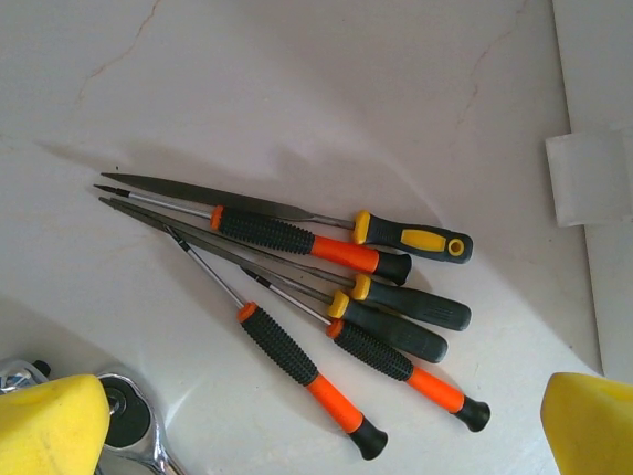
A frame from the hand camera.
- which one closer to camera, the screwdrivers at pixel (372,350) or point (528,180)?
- the screwdrivers at pixel (372,350)
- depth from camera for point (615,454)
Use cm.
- approximately 7.2 centimetres
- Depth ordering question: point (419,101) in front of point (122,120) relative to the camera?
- nope
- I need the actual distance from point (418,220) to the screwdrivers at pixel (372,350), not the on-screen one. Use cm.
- approximately 6.9 centimetres
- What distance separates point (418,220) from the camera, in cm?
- approximately 22.1 centimetres
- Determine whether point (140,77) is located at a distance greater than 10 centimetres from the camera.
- yep
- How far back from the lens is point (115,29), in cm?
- approximately 18.8 centimetres
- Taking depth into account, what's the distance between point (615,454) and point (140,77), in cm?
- approximately 20.4 centimetres
